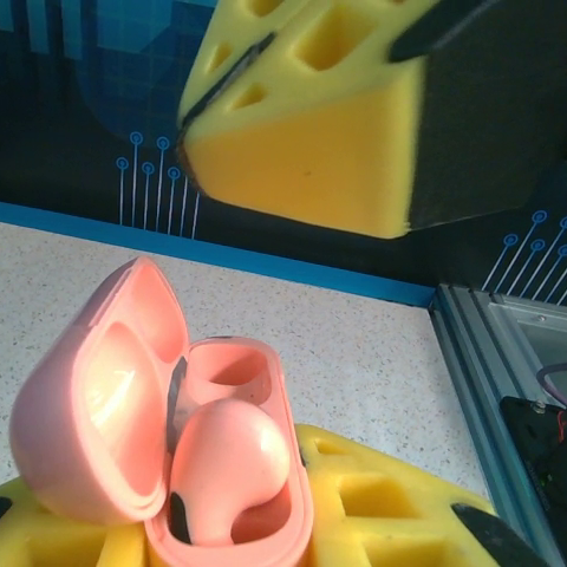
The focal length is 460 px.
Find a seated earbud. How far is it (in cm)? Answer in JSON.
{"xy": [229, 467], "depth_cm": 5.5}
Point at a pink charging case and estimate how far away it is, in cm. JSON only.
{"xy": [103, 406], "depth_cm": 5.8}
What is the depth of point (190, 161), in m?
0.080
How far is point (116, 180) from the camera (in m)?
0.650
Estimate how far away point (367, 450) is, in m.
0.075
